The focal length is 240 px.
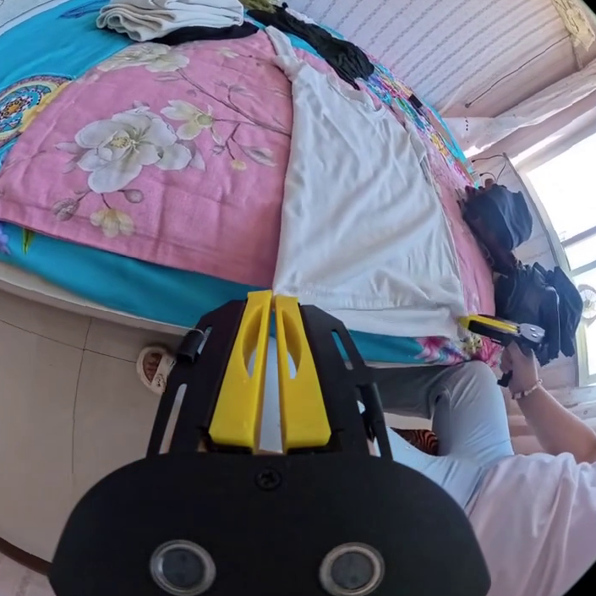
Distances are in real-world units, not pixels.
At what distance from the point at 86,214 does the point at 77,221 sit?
12 millimetres

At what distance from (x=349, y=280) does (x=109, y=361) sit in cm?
72.7

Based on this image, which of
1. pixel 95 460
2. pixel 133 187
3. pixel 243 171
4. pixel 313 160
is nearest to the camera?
pixel 133 187

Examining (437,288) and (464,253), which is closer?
(437,288)

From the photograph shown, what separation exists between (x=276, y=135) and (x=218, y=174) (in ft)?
0.46

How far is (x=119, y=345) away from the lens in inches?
23.82

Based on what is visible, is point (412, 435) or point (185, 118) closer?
point (185, 118)

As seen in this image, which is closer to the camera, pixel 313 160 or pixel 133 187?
pixel 133 187

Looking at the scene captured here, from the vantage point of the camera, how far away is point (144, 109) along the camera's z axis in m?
0.21

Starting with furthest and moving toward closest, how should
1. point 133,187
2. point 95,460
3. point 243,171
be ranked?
point 95,460
point 243,171
point 133,187

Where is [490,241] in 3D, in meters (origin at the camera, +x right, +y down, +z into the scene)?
(0.728, -0.205, 0.718)

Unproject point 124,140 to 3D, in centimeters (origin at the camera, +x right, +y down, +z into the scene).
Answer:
(-19.4, -18.0, 19.0)

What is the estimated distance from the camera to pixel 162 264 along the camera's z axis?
8.61 inches

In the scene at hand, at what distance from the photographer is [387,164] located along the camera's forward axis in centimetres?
49.3

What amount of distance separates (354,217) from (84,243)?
36.5 cm

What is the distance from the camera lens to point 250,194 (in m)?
0.27

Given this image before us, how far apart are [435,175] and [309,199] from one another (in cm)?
71.3

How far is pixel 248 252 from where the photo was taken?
10.31 inches

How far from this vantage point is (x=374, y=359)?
427 mm

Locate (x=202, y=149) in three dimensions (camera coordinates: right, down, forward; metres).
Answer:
(-0.114, -0.183, 0.243)

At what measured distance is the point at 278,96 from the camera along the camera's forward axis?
14.26 inches

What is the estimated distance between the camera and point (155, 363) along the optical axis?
0.59m

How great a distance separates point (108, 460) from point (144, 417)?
0.20 metres
